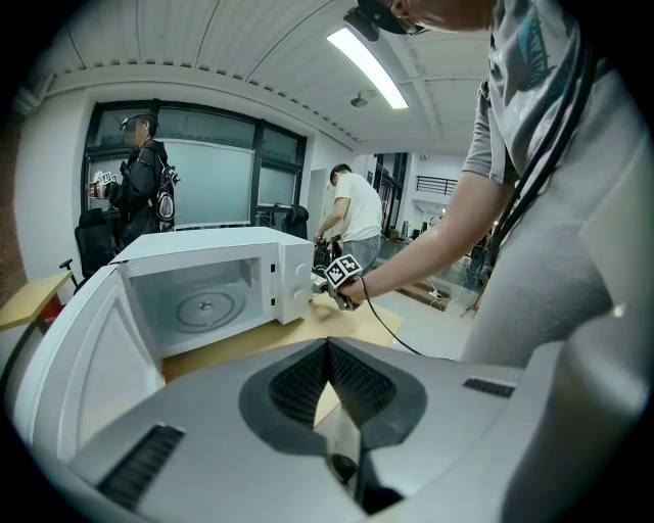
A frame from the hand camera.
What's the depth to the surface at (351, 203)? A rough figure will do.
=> Roughly 1.15 m.
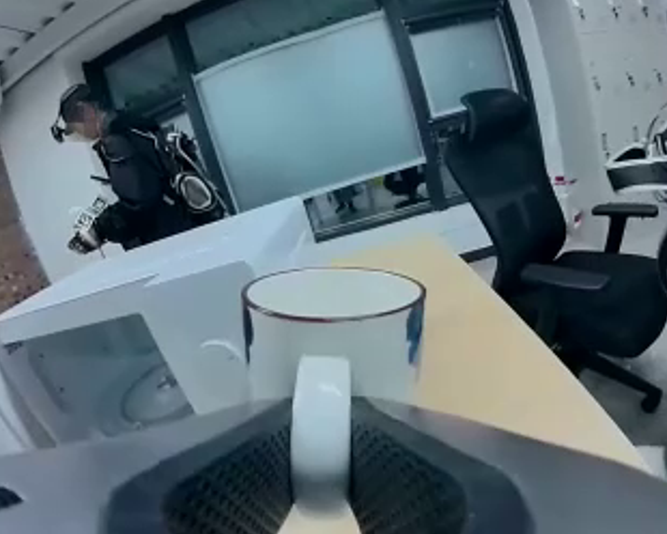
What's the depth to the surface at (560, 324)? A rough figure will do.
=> Roughly 0.76 m.
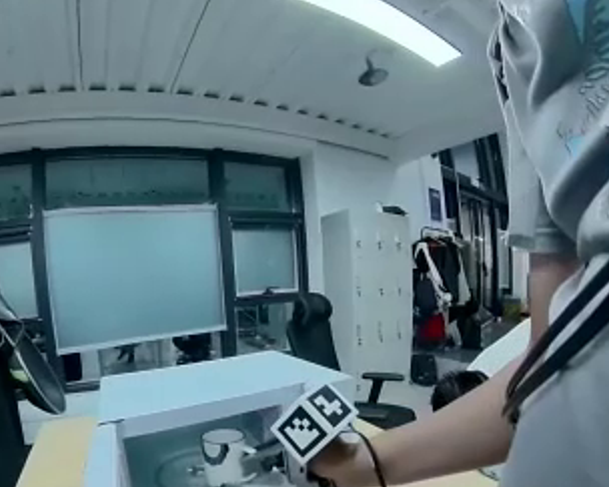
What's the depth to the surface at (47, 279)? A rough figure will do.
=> Roughly 1.82 m.
